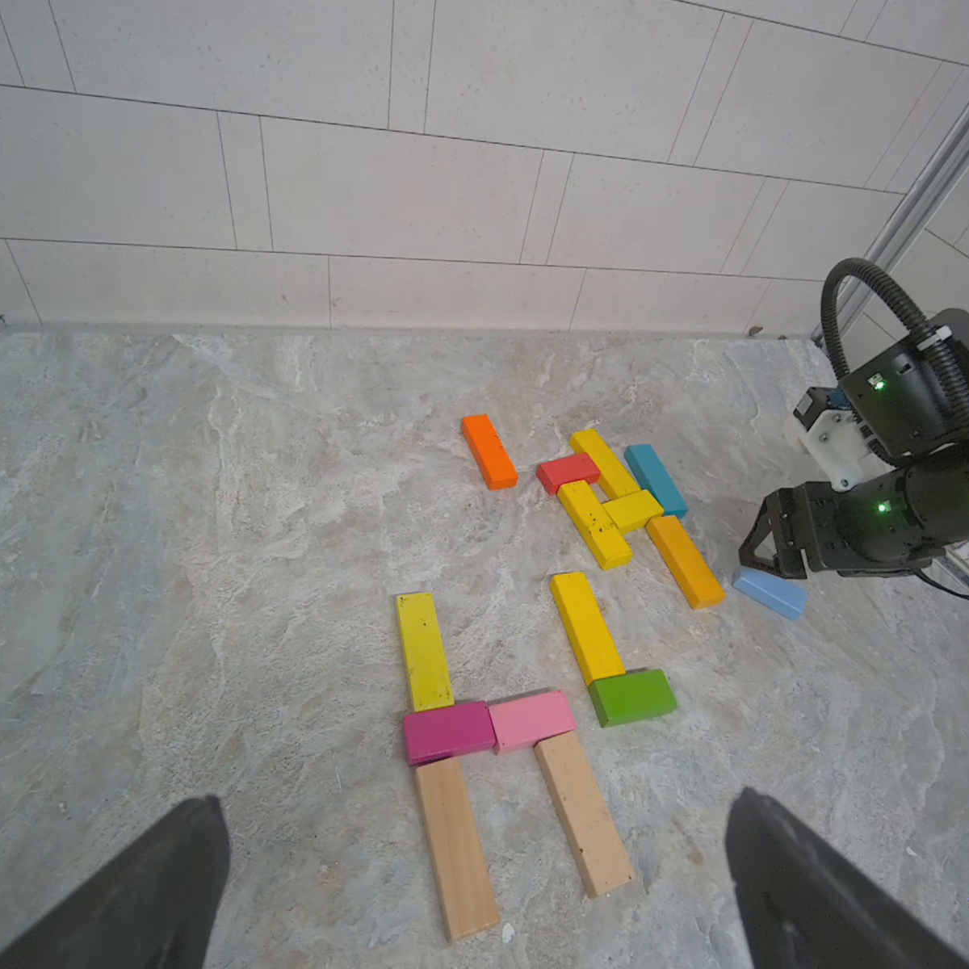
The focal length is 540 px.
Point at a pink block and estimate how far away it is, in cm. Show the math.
Pixel: (531, 718)
Endpoints: (493, 730), (571, 711)
Size in the image = √((571 − 493)² + (730 − 711)²) = 80 px
Actual size ≈ 5.6 cm
Distance from the camera = focal length × actual size ÷ size in the image = 540 × 5.6 ÷ 80 = 37.8 cm
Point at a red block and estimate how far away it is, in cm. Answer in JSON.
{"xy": [569, 469], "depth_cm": 52.7}
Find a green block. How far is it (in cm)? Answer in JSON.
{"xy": [628, 698], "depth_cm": 39.4}
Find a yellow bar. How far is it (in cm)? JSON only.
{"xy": [596, 654], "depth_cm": 41.2}
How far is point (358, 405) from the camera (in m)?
0.545
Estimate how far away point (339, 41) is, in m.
0.465
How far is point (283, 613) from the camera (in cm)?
40.0
